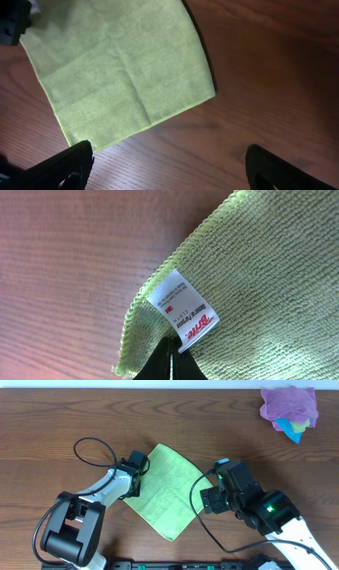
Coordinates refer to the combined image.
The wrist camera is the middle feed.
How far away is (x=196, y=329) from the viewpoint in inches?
3.13

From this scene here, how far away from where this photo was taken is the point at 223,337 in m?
0.083

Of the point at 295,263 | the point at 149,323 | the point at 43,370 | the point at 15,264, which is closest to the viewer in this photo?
the point at 295,263

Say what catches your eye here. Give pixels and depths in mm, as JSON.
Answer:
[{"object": "white tag", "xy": [182, 309], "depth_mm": 82}]

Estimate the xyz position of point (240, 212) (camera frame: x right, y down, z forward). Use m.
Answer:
(0.027, -0.028, 0.067)

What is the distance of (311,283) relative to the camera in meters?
0.067

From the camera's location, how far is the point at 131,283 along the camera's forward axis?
3.69 inches

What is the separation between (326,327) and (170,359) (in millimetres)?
67

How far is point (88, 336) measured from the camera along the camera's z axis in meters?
0.116

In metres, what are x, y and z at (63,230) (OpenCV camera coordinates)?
(-0.060, -0.031, 0.095)

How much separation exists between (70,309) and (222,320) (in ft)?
0.314

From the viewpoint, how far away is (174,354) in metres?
0.072

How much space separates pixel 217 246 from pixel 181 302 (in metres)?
0.030

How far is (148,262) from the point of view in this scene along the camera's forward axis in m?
0.087

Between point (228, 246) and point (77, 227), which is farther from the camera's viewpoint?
point (77, 227)

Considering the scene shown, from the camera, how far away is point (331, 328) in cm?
7.0

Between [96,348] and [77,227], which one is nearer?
[77,227]

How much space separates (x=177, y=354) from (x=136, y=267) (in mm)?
47
